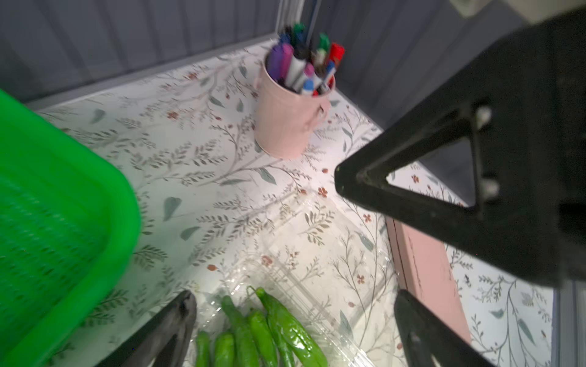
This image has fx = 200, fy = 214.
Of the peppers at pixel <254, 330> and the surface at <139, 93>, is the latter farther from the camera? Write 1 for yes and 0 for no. 1
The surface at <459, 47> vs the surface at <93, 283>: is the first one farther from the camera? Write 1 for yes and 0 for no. 1
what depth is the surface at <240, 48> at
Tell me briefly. Close to 43 centimeters.
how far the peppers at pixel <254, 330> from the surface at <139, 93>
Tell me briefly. About 35 centimeters.
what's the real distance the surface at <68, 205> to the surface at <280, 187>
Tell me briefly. ~24 centimeters
